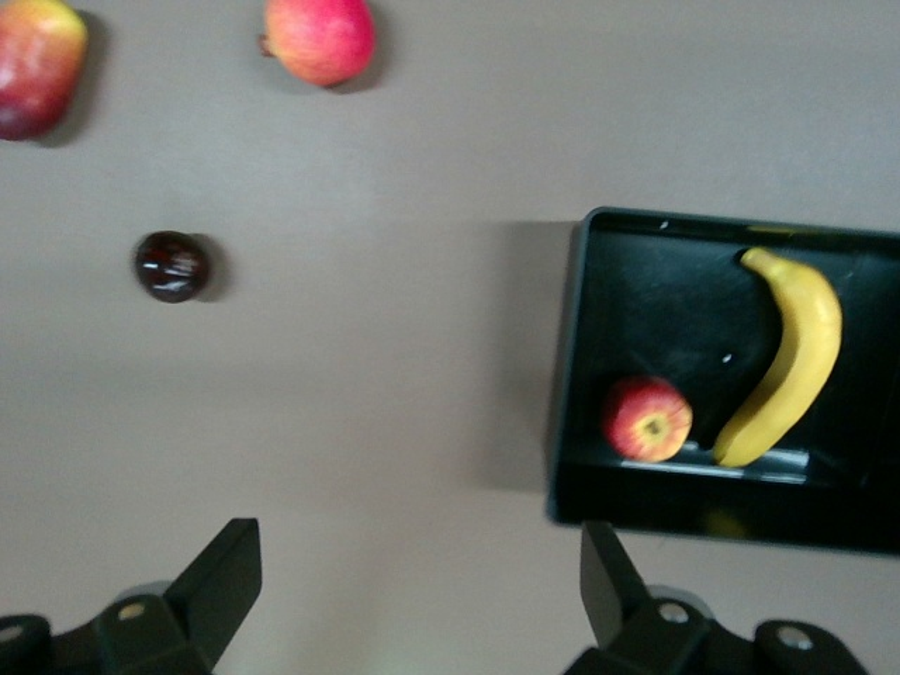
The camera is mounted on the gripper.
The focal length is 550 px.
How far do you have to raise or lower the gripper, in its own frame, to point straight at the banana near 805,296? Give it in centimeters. You'd move 7.6 cm up.
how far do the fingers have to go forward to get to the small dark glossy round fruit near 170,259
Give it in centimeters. I'd say 29.0 cm.
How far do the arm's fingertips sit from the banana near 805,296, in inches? Distance is 16.3 in.
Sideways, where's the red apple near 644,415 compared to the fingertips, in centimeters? Approximately 16.2 cm to the right.
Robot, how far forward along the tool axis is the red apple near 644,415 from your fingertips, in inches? 10.7 in forward.
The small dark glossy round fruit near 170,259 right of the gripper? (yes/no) No
